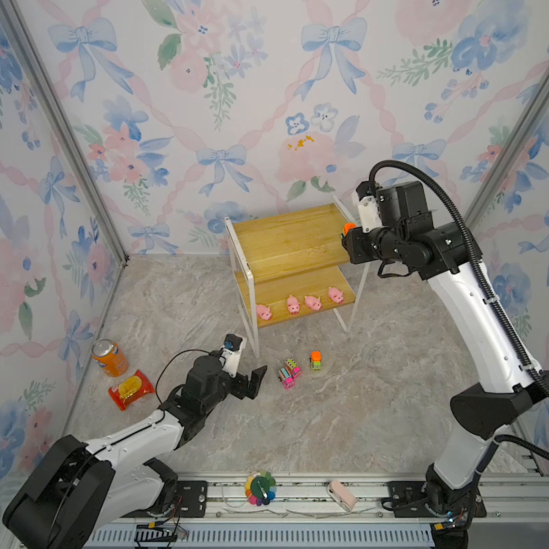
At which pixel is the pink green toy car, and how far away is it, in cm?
(292, 366), 92.6 cm
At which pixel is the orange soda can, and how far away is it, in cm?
(107, 352), 86.2 cm
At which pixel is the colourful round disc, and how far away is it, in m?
(260, 490), 0.760 m
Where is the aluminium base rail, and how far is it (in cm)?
(302, 513), 74.1 cm
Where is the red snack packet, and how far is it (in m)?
(136, 385), 0.902 m
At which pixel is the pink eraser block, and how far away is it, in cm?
(336, 489), 74.1 cm
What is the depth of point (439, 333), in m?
1.027
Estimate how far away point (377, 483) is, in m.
0.790
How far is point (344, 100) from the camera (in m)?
0.862
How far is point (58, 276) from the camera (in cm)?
88.7
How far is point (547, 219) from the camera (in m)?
0.831
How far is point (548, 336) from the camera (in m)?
0.828
